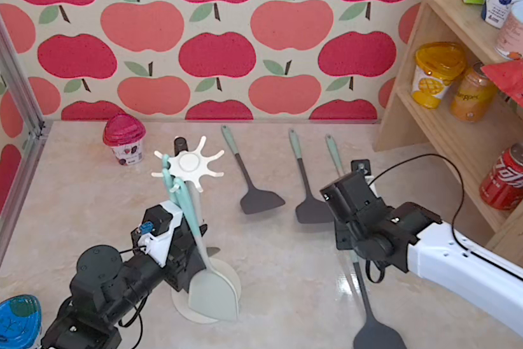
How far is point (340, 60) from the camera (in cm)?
113.8
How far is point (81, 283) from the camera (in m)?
0.572
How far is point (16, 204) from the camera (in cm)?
110.8
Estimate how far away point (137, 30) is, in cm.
106.1
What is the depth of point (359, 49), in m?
1.113
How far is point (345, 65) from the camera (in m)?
1.153
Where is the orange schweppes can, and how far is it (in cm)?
(472, 96), 88.4 cm
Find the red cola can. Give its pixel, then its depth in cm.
(509, 179), 73.9 cm
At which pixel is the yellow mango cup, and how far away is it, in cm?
(438, 63), 90.9 cm
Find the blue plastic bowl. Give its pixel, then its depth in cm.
(13, 323), 79.2 cm
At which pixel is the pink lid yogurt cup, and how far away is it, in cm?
(123, 134), 107.2 cm
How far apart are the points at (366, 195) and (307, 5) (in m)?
0.538
